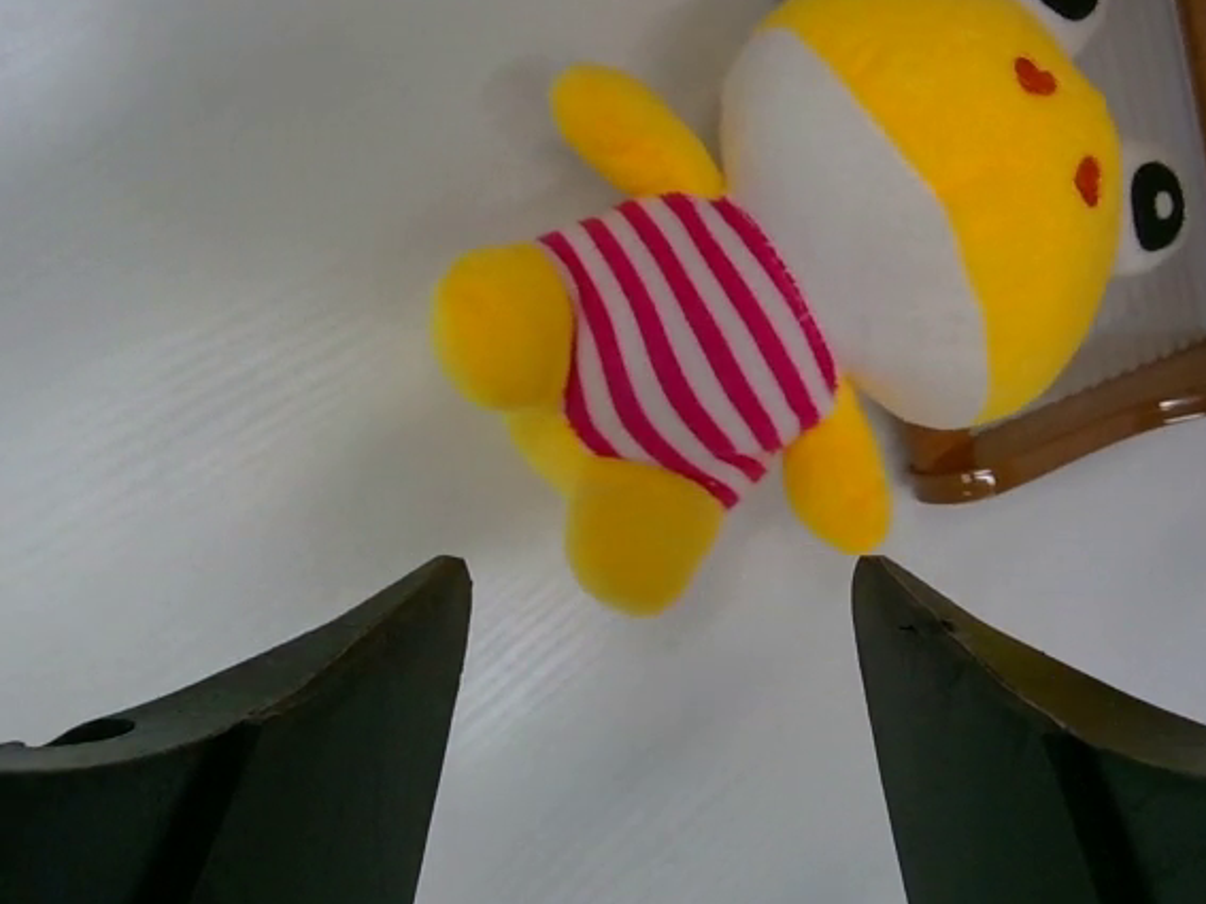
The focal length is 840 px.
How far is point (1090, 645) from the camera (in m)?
0.344
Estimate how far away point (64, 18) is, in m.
0.208
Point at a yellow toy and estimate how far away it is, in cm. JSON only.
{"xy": [915, 220], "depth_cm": 19.0}
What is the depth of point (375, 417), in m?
0.239
